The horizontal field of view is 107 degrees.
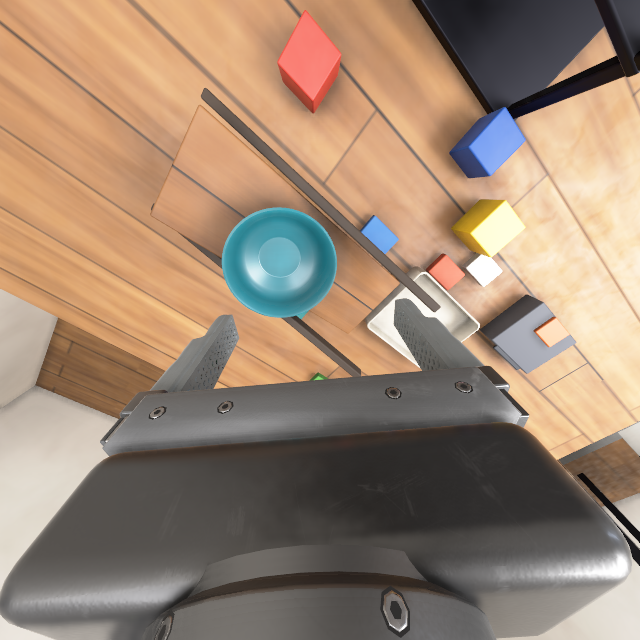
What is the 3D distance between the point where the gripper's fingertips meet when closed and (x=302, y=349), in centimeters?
28.0

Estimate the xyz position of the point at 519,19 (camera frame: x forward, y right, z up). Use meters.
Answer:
(0.235, 0.201, 0.303)

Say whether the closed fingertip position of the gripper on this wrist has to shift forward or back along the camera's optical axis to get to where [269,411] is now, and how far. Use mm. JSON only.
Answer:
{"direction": "back", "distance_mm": 97}

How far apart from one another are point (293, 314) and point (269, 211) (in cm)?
11.1

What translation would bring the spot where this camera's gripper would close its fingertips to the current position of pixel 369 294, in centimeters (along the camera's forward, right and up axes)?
(16.9, 7.5, 3.6)

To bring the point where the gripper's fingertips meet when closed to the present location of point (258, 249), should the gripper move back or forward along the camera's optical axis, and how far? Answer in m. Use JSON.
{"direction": "forward", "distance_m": 0.096}

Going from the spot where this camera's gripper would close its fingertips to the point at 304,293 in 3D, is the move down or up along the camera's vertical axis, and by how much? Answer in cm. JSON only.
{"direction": "up", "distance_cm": 3.2}

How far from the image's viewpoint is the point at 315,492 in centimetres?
4.7

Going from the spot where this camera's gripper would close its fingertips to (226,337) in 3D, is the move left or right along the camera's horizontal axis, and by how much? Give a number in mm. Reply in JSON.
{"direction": "left", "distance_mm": 55}

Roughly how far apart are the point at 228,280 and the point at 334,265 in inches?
4.32

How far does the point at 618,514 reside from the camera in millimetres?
1764

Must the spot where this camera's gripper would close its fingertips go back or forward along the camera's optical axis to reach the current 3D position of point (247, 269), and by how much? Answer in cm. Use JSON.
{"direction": "forward", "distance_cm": 9.9}

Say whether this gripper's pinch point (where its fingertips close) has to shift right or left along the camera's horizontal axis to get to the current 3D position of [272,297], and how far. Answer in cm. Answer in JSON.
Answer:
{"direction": "left", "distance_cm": 5.4}

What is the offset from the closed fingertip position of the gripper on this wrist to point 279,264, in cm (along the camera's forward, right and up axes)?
(11.1, -4.4, 6.5)

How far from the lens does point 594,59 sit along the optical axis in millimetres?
258

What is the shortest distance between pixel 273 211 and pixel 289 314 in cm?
10.9

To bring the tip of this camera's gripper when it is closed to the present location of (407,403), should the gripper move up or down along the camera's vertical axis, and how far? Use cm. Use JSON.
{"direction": "down", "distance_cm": 2.4}

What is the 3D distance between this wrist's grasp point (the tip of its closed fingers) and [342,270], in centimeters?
15.7

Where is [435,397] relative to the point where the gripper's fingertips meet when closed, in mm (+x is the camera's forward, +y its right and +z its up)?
(-97, 37, -23)

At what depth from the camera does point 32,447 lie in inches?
50.27
